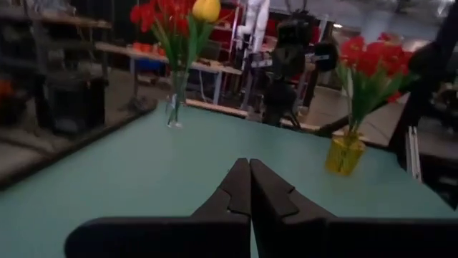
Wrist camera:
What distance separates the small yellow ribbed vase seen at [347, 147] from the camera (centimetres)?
Close to 50.2 centimetres.
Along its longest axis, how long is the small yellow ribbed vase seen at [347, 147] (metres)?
My estimate is 0.089 metres.
